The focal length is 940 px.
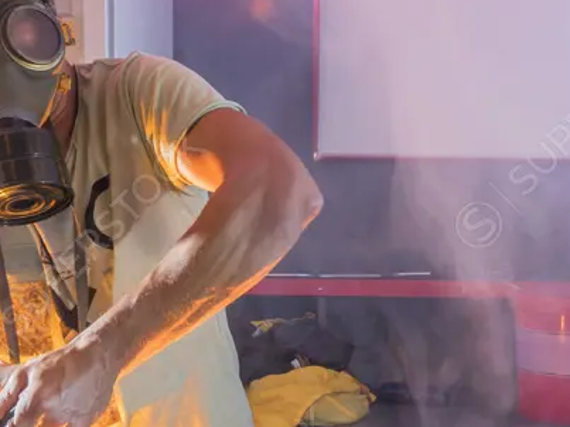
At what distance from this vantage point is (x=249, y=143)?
1271mm

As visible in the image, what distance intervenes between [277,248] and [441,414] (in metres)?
1.85

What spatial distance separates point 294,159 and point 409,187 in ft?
6.05

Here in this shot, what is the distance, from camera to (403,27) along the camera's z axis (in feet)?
9.90

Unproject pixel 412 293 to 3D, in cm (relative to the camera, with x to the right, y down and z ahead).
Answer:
(35, 23, 268)

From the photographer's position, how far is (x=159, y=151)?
4.71ft

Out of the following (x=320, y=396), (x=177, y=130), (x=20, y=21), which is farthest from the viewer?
(x=320, y=396)

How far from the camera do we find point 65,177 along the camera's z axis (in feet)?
4.14

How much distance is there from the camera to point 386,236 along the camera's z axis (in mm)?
3068

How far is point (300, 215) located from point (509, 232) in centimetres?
194

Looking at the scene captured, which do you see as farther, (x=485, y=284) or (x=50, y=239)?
(x=485, y=284)

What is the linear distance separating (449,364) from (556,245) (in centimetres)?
50

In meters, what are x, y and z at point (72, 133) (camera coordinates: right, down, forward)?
(-0.33, -0.12, 1.46)

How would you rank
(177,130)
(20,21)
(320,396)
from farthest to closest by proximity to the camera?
1. (320,396)
2. (177,130)
3. (20,21)

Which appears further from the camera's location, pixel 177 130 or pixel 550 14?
pixel 550 14

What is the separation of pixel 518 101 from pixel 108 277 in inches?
75.0

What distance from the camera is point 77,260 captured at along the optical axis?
143 centimetres

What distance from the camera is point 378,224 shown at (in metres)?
3.07

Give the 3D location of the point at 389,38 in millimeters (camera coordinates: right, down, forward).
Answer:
(319, -537, 3022)

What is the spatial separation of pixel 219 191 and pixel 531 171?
80.3 inches

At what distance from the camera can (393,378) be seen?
302 centimetres

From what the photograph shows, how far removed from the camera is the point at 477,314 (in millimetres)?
3046

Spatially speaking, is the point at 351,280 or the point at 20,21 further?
the point at 351,280
